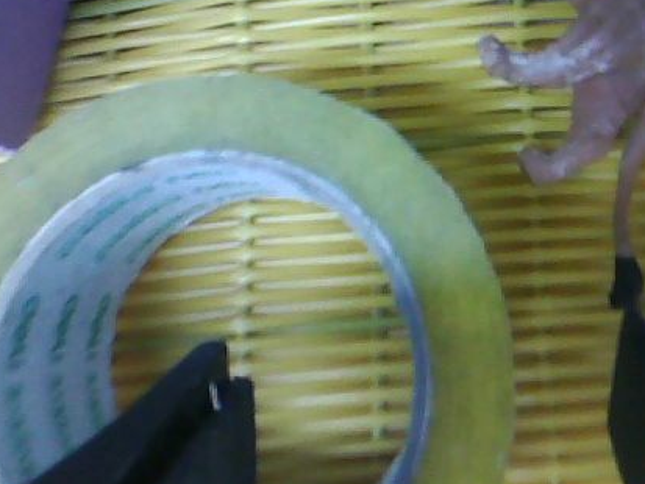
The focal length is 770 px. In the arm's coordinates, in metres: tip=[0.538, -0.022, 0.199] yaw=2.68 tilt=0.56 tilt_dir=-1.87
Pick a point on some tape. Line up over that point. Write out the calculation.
Tape: pixel (33, 270)
Going straight down, the gripper lands at: (442, 385)
Error right in the picture ≈ -0.075 m
Error up in the picture ≈ 0.022 m
Picture right, in the arm's axes = (cos(yaw), sin(yaw)) = (cos(2.68), sin(2.68)) = (-0.895, 0.445)
Picture up, in the arm's axes = (-sin(yaw), cos(yaw)) = (-0.445, -0.895)
Move = error right * picture right + error up * picture up = -0.075 * (-0.895, 0.445) + 0.022 * (-0.445, -0.895) = (0.057, -0.053) m
Goal = tip + move = (0.538, -0.022) + (0.057, -0.053) = (0.595, -0.075) m
Length of the move = sqrt(0.057^2 + (-0.053)^2) = 0.078 m
Lined up to begin with (within 0.02 m)? 0.078 >= 0.02, so no
